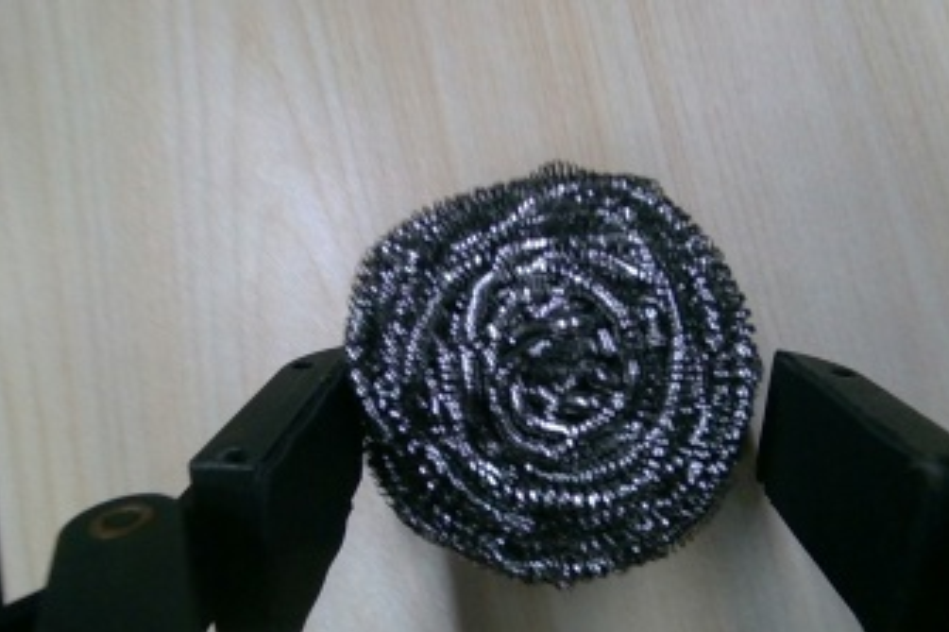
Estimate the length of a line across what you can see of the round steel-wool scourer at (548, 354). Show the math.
Physical size ≈ 5.4 cm
Edges: (496, 184), (614, 569)
Apparent size = √((614 − 496)² + (569 − 184)²) = 403 px
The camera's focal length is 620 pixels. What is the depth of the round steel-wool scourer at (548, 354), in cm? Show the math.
Depth = focal length × physical size ÷ apparent size = 620 × 5.4 ÷ 403 = 8.3 cm
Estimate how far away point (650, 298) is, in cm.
7.8
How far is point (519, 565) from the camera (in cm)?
8.2
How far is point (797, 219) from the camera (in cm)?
11.6
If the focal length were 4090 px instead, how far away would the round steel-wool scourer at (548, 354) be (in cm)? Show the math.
Depth = focal length × physical size ÷ apparent size = 4090 × 5.4 ÷ 403 = 54.8 cm
